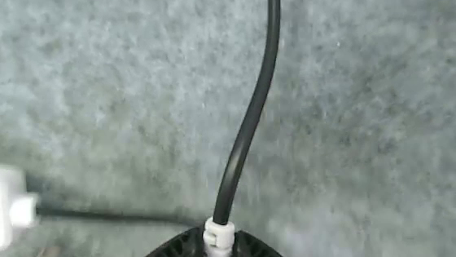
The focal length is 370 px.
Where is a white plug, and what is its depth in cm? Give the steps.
Pixel: (3, 206)
Edges: (5, 165), (5, 249)
Span in pixels = 249 - 165 = 84 px
Actual span: about 3.0 cm
Depth = focal length * actual span / span in pixels = 370 * 3.0 / 84 = 13.2 cm
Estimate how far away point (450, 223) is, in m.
0.144
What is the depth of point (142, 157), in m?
0.140
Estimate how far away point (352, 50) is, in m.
0.128
